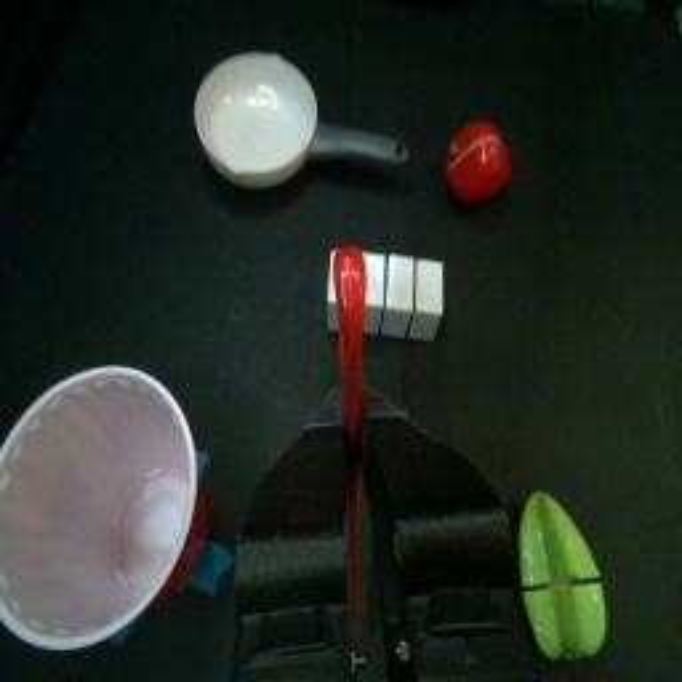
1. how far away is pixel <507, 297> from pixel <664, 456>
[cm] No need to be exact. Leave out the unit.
14
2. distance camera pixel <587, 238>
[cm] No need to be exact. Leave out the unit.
37
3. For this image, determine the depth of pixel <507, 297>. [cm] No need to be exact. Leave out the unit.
35
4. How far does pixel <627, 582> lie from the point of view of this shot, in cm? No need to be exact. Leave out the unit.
28
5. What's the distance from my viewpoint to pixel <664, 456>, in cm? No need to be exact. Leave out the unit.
31
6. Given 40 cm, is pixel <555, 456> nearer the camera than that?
yes
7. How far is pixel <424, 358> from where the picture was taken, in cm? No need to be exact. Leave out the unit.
33
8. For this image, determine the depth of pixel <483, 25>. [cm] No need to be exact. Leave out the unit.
47
